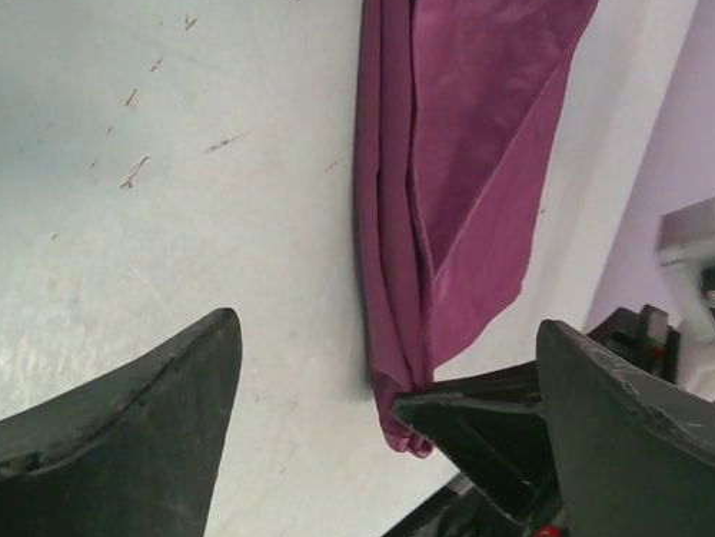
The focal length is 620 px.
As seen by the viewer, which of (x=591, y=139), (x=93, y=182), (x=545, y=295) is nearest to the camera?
(x=93, y=182)

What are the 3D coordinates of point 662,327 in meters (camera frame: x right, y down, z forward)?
(0.128, 0.025, 0.250)

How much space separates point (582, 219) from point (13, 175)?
564 millimetres

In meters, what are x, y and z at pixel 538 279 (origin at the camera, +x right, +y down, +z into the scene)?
(0.167, 0.010, 0.558)

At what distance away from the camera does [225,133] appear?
0.194m

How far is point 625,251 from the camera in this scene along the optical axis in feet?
2.768

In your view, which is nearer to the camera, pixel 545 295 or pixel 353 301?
pixel 353 301

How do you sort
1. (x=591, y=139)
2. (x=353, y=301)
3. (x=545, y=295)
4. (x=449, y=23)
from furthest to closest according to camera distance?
1. (x=545, y=295)
2. (x=591, y=139)
3. (x=353, y=301)
4. (x=449, y=23)

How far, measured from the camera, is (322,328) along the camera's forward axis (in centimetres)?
28.1

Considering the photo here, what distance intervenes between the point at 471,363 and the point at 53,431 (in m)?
0.419

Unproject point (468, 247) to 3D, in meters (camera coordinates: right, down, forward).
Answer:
(0.070, -0.014, 0.382)

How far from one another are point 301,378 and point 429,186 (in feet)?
0.370

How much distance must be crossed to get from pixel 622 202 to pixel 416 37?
0.619m

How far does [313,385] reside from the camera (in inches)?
11.52

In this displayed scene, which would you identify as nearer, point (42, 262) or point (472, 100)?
point (42, 262)

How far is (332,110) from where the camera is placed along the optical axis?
0.232 metres

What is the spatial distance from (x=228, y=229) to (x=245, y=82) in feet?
0.160

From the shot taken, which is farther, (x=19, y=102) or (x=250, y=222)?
(x=250, y=222)

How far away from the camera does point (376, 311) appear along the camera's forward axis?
28.7 centimetres

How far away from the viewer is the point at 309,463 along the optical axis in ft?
1.037

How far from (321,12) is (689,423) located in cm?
17.8

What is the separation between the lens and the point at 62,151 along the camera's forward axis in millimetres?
154

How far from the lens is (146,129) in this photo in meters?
0.171
